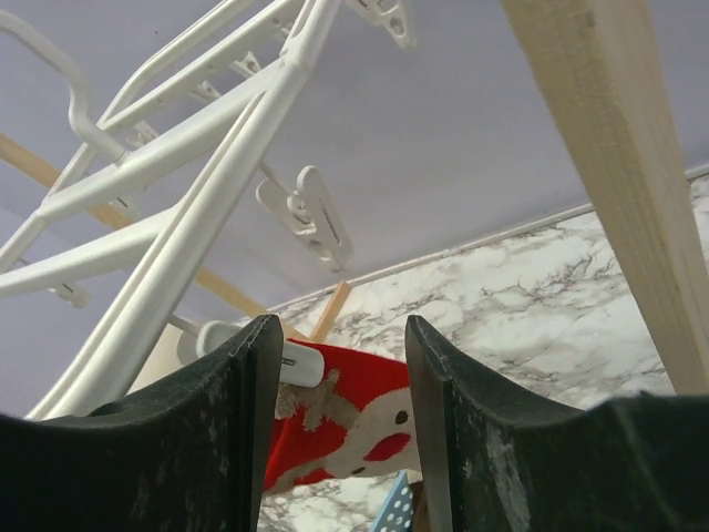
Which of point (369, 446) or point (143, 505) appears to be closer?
point (143, 505)

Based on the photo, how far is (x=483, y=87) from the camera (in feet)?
1.60

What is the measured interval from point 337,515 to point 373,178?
462 millimetres

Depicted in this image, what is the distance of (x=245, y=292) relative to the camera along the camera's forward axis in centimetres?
93.3

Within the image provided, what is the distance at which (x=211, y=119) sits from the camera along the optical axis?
0.23 meters

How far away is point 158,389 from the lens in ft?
0.28

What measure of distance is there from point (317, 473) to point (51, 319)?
824 millimetres

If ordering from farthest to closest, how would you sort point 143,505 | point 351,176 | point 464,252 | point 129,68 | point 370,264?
1. point 370,264
2. point 464,252
3. point 351,176
4. point 129,68
5. point 143,505

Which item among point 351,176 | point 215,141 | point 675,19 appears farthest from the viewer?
point 351,176

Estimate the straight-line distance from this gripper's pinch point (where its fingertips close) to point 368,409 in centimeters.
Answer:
5.5

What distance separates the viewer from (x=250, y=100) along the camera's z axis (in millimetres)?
196

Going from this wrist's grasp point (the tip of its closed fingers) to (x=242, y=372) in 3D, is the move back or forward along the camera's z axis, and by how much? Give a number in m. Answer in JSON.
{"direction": "back", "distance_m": 0.050}

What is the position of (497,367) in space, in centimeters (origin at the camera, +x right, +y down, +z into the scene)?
(17.7, 12.4, 54.7)

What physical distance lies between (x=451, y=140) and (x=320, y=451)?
0.46 m

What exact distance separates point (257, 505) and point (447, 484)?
59 mm

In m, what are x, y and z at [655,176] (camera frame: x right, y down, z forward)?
(0.060, -0.019, 0.086)

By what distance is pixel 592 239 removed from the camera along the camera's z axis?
56.0cm

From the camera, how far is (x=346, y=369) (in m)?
0.18

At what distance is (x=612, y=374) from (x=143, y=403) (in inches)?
19.70

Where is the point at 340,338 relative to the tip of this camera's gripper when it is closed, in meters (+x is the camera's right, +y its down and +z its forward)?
(-0.024, 0.102, 0.615)

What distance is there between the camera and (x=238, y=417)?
0.316 ft

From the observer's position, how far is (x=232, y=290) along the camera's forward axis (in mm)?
661

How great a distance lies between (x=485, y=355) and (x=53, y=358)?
75.9 centimetres

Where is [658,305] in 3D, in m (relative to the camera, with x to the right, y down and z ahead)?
(0.082, 0.010, 0.118)

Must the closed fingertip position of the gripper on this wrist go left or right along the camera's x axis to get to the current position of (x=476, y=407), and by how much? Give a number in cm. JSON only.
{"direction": "right", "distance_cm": 2.5}

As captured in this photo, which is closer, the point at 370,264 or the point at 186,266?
the point at 186,266

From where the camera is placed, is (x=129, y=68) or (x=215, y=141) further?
(x=129, y=68)
